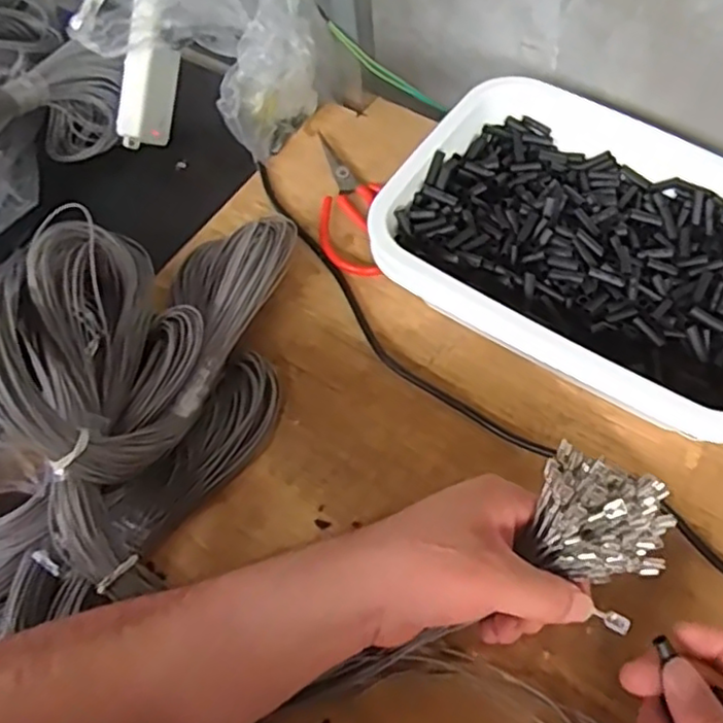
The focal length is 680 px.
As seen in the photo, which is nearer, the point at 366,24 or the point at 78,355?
the point at 78,355

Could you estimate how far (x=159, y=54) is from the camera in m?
0.646

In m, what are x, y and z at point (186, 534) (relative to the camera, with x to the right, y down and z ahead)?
(-0.112, 0.111, 0.472)

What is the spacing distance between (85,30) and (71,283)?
29.8 centimetres

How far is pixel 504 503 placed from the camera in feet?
1.206

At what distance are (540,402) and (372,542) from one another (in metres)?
0.188

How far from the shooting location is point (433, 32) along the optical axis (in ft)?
2.029

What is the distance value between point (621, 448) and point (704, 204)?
7.66 inches

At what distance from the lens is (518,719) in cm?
40.3

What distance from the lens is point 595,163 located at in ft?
1.703

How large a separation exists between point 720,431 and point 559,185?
0.711 feet

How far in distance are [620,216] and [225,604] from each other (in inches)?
14.59

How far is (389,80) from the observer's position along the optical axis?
60.5 cm

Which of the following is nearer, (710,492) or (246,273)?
(710,492)

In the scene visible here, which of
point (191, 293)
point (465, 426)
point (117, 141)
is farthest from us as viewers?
point (117, 141)

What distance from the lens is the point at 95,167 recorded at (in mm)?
700

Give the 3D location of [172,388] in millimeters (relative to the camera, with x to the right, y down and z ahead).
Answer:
(-122, 16, 468)

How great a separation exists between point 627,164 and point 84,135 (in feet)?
1.773

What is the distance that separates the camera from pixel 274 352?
20.53 inches

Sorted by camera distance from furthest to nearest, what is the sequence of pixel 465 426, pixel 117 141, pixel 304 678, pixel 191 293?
pixel 117 141 → pixel 191 293 → pixel 465 426 → pixel 304 678

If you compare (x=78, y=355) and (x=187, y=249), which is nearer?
(x=78, y=355)

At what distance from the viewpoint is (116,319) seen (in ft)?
1.563

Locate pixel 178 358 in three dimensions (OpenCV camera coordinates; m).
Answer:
(-0.120, -0.003, 0.471)
